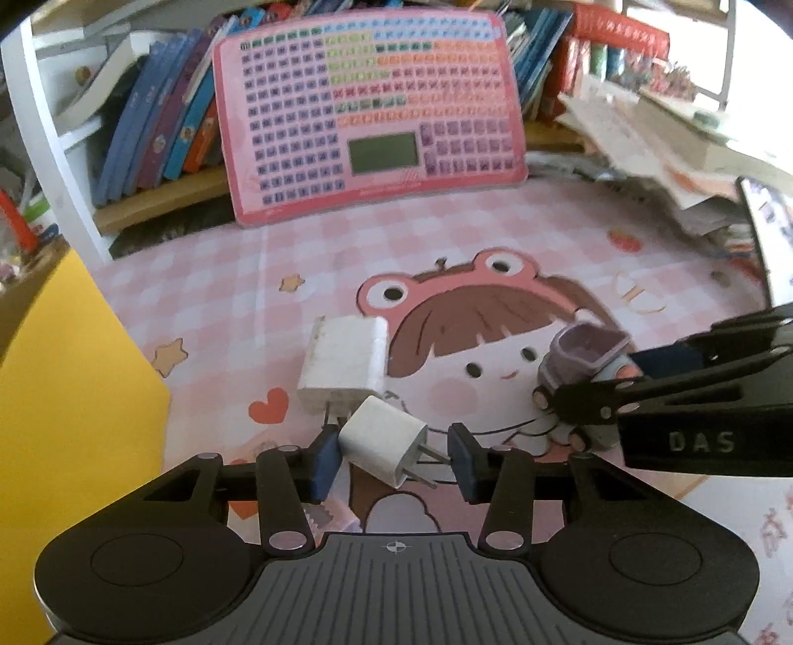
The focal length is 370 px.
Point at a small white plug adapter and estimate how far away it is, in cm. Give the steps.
Location: (384, 440)
Edge pixels: (375, 478), (412, 416)
Size in the image = √((412 − 375)² + (478 − 416)²) = 72 px
Real size ≈ 2.9 cm
Depth = focal length × real size ÷ size in the image = 370 × 2.9 ÷ 72 = 14.9 cm
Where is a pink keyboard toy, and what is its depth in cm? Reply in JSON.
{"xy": [369, 114], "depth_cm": 31.8}
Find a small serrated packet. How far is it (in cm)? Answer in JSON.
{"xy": [322, 516], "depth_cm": 14.8}
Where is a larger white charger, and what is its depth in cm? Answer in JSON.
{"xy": [345, 366], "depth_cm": 18.8}
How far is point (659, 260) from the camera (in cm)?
28.2
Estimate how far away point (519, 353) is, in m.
0.222
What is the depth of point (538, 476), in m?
0.087
